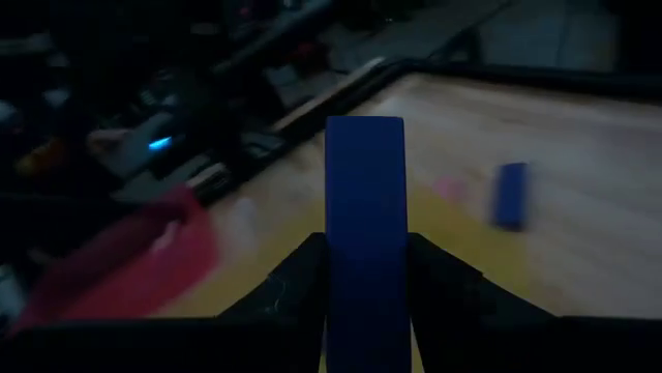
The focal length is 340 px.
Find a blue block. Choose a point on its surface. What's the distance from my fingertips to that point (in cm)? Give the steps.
Where the fingertips would meet: at (366, 244), depth ≈ 10.9 cm
Blue block: at (364, 249), depth ≈ 9.3 cm
Ahead = object depth - fingertip depth = 9.3 - 10.9 = -1.6 cm
Right of the fingertips ≈ -0.2 cm
Down from the fingertips ≈ -0.1 cm
Total distance = √(ahead² + right² + down²) = √((-1.6)² + (-0.2)² + (-0.1)²) = 1.6 cm
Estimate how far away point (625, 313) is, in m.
0.203
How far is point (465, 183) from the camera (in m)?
0.350
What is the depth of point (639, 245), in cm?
23.0
